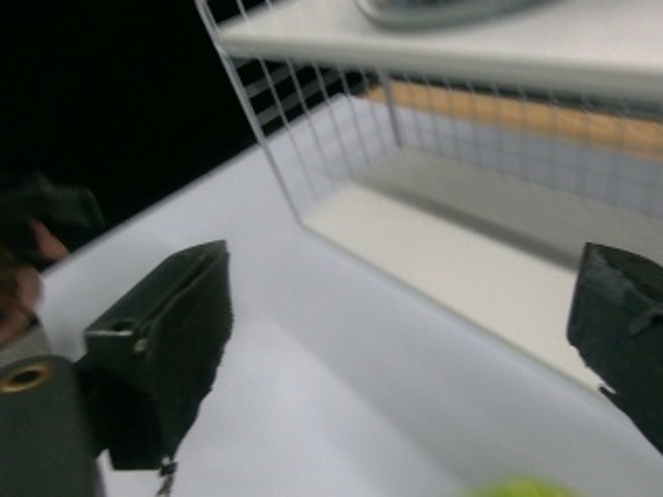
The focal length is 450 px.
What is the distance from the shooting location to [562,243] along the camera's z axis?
331mm

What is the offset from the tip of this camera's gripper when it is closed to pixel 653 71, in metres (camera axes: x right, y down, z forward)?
(0.085, -0.062, 0.022)

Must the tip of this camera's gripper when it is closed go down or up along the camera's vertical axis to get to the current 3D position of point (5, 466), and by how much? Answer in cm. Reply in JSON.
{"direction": "down", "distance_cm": 1.7}

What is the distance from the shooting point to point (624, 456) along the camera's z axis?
9.01 inches

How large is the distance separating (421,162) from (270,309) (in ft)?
0.730

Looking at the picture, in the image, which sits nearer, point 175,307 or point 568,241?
point 175,307

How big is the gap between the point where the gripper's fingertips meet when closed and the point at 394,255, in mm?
271

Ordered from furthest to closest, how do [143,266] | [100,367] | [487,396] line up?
[143,266]
[487,396]
[100,367]

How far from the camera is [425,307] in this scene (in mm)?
346

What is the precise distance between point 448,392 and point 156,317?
255mm

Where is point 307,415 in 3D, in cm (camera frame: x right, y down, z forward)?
(-1.6, 11.3, 30.7)

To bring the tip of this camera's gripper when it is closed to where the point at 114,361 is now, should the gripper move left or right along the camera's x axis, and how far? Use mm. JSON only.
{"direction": "left", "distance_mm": 46}

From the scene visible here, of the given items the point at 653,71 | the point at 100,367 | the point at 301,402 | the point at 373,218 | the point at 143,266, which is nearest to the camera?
the point at 100,367

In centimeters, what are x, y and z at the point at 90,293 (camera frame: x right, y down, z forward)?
(-26.1, 4.8, 50.0)

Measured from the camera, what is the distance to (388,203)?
43.6 cm

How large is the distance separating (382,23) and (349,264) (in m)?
0.216

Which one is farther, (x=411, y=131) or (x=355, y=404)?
(x=411, y=131)

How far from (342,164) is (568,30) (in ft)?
1.271

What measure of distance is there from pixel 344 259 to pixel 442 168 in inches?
5.58

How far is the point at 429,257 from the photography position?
36.4 cm

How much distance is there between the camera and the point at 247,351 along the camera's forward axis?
1.207ft

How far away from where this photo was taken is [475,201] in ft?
1.309

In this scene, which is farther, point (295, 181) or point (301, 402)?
point (295, 181)

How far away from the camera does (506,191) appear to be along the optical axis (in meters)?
0.397

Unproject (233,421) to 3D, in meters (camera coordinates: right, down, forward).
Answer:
(-0.069, 0.122, 0.322)

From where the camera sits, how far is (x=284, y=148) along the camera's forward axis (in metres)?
0.633

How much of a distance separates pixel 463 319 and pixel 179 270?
0.267 m
